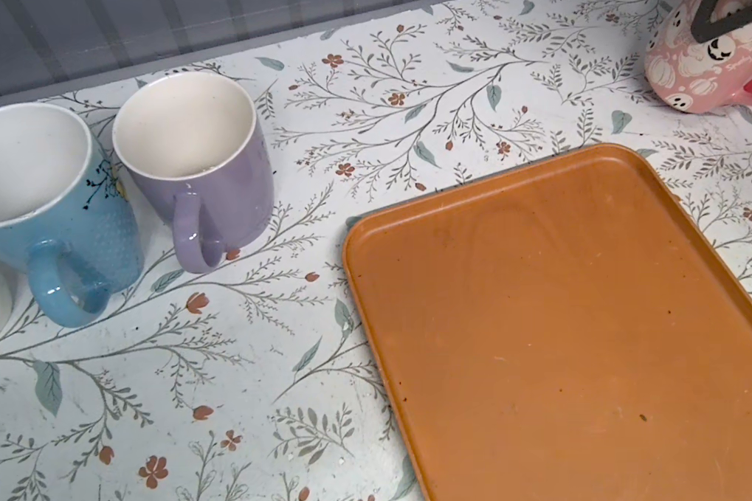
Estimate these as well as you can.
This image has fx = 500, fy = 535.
Which of the handle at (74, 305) or the purple mug would a wiper moving upward from the image's bottom border reach sooner?

the handle

Switching this landscape shot to portrait by rotating it 90 degrees to the left, is the purple mug above or below the handle?

above

Printing this photo line by line beginning at the top, would the purple mug start printing earlier than the handle?

yes

If the photo were cut along a vertical line running between the handle and the purple mug, which piece would hold the handle, the right or left one?

left

Assuming x increases rightward, does the tray at (615, 418) have a smaller x-coordinate than the image's centre pixel?

no

